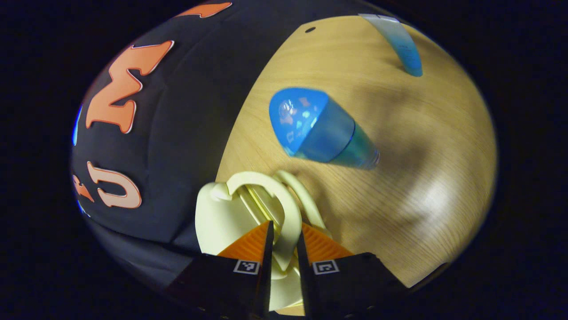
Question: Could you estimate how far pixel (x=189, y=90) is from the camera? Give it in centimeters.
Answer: The depth is 37.4 centimeters.

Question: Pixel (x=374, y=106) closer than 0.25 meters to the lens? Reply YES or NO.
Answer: YES

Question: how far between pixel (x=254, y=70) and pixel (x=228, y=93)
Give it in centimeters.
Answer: Around 14.0 centimeters, point to point.

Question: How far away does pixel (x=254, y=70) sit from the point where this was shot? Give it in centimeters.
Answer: Somewhere near 43.1 centimeters.

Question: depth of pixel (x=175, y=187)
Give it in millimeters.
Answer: That's 506 millimeters.

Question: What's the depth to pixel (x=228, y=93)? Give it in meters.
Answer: I'd say 0.468 meters.

